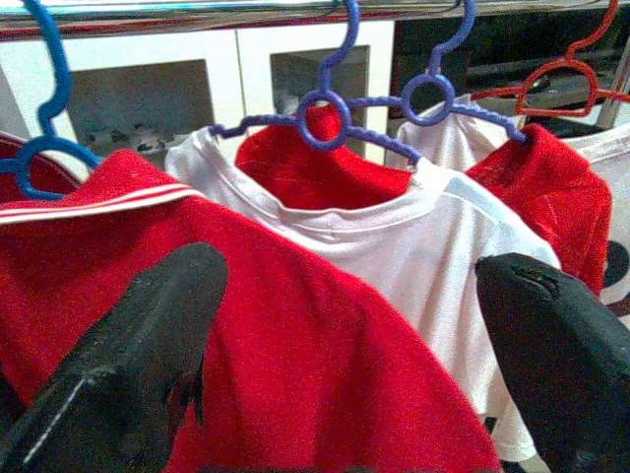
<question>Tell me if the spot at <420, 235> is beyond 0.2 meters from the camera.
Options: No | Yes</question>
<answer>Yes</answer>
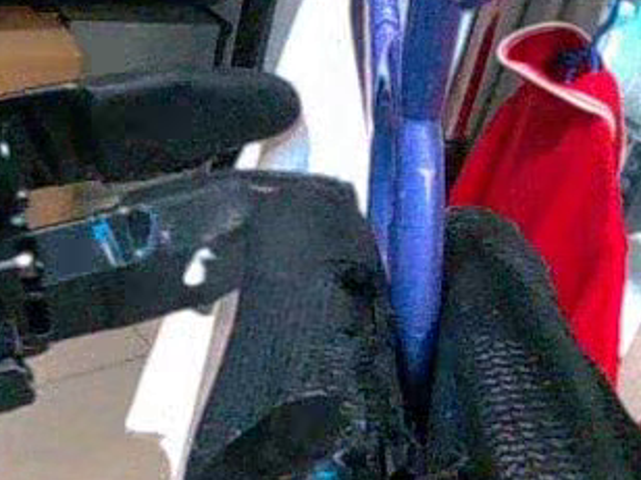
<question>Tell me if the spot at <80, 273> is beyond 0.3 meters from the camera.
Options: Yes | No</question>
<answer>No</answer>
